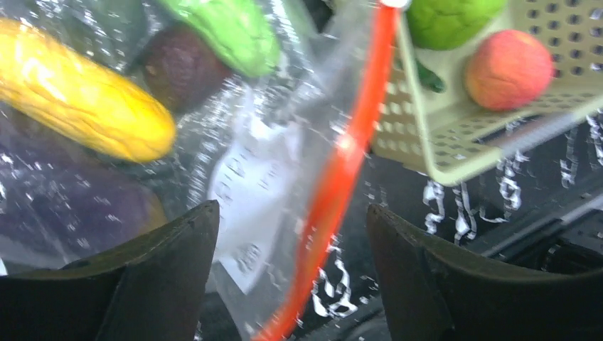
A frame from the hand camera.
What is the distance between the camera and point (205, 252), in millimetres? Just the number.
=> 131
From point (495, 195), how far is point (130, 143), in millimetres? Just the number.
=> 365
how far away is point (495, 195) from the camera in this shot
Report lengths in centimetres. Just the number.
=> 34.4
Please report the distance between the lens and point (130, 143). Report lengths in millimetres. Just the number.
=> 183
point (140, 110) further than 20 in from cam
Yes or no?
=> No
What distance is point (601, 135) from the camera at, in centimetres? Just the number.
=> 38.9
